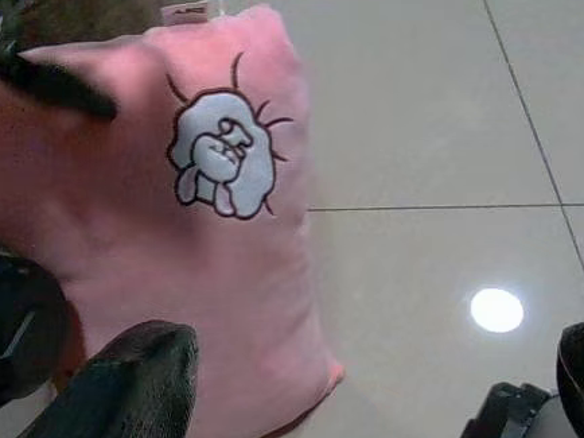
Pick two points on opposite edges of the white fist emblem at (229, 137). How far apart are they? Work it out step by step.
Physical size: about 7.4 cm
Endpoints: (211, 206), (242, 93)
Apparent size = sqrt((242 - 211)^2 + (206 - 93)^2) = 117 px
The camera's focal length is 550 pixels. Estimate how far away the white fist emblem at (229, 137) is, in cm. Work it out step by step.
Depth = focal length * physical size / apparent size = 550 * 7.4 / 117 = 34.8 cm
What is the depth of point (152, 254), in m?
0.353
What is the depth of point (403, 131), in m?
0.815
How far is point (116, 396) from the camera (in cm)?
6.7
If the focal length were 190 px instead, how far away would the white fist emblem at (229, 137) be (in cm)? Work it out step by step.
Depth = focal length * physical size / apparent size = 190 * 7.4 / 117 = 12.0 cm
